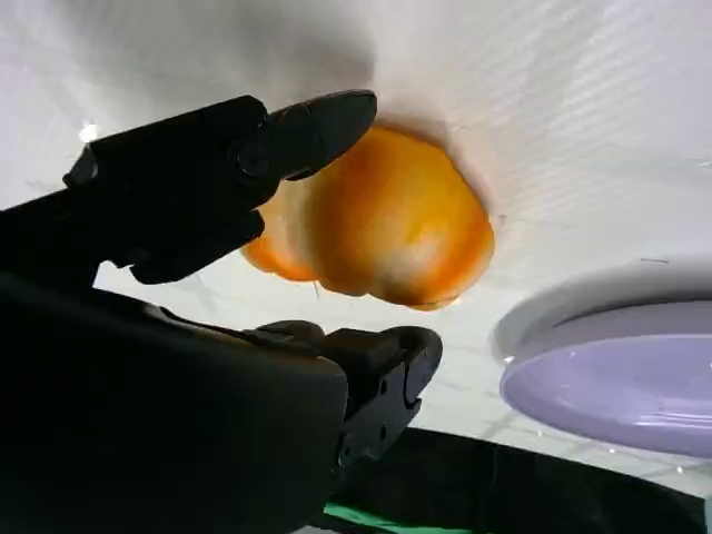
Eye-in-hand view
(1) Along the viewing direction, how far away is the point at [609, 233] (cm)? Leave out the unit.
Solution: 16.4
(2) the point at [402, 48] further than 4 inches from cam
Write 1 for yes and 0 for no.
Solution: 1
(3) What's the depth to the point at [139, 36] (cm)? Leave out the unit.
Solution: 14.2
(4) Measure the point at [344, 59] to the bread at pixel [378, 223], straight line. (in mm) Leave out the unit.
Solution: 50
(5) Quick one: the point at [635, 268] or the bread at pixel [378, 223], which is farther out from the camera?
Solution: point at [635, 268]
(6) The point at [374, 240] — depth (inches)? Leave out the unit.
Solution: 5.4
